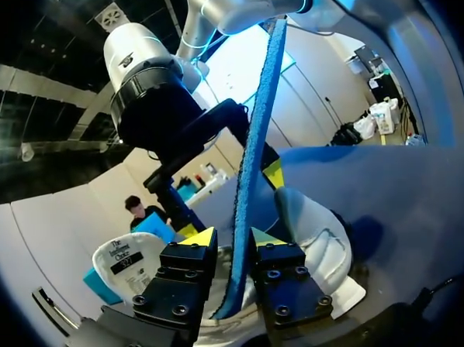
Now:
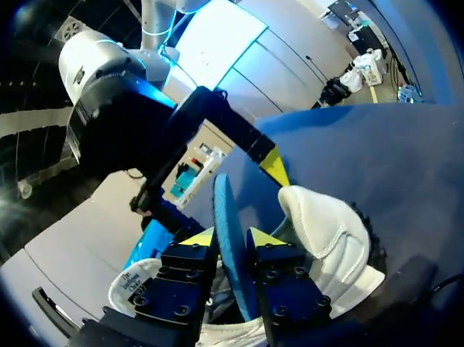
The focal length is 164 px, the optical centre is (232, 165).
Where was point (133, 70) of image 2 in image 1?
[174, 71]
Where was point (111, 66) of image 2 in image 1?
[157, 62]
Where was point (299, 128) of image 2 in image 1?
[306, 161]
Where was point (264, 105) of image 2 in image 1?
[276, 138]
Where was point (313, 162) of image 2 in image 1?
[313, 191]
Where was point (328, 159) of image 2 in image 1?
[327, 189]
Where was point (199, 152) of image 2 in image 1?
[204, 171]
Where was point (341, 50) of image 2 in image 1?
[360, 96]
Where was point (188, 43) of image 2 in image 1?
[217, 63]
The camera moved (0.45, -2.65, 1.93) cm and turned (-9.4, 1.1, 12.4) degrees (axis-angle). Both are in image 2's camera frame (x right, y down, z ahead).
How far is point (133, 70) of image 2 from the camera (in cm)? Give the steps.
Match in image 1: (174, 71)
Lens distortion: too large to triangulate
Depth by eye ≈ 12.6 cm
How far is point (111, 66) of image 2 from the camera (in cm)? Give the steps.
Match in image 1: (157, 62)
Lens distortion: too large to triangulate
Depth by eye ≈ 10.3 cm
